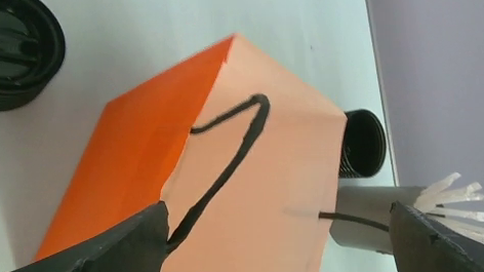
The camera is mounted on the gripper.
[request] If something is placed just right of the black lid located at [7, 45] in the picture, is it on the side of the black lid located at [7, 45] that faces the black ribbed cup located at [365, 141]?
A: yes
B: no
[reply] A
[request] If this photo were flipped vertically, would the black lid located at [7, 45] appear on the right or left side of the gripper?
A: left
B: right
[reply] A
[request] Which of the black lid located at [7, 45] or the black ribbed cup located at [365, 141] survives longer if the picture is cropped downward from its top?
A: the black lid
B: the black ribbed cup
[reply] B
